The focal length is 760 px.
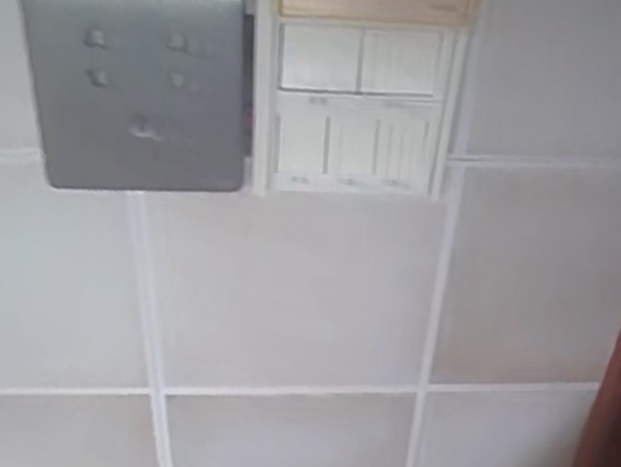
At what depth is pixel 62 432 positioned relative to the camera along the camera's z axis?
44.5cm

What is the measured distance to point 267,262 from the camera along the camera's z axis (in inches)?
14.65

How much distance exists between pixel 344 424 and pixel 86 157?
22.6cm

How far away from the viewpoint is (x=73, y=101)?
311 millimetres

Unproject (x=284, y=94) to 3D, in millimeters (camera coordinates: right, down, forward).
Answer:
(-11, -57, 312)

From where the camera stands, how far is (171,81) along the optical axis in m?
0.31

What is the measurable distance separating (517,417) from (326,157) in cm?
22.4

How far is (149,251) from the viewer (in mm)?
366

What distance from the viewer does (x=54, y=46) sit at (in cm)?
29.8

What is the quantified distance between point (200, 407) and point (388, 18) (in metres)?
0.26

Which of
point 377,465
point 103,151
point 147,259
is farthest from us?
point 377,465

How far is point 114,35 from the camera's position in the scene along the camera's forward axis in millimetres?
298

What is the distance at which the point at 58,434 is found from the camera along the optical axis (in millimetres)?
445

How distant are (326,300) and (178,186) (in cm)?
10.1

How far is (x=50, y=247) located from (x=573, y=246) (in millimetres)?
259

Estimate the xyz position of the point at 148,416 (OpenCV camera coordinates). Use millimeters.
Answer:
(-93, 105, 440)

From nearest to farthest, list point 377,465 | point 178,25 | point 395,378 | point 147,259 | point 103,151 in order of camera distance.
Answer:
point 178,25 < point 103,151 < point 147,259 < point 395,378 < point 377,465

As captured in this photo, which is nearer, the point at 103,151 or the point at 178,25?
the point at 178,25

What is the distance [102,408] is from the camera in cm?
43.4

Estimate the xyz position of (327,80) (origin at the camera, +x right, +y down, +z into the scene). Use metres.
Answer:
(0.007, -0.062, 0.305)

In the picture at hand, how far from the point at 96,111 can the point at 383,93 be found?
119mm

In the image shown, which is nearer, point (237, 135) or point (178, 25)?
point (178, 25)

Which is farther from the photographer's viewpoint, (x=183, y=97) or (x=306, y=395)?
(x=306, y=395)
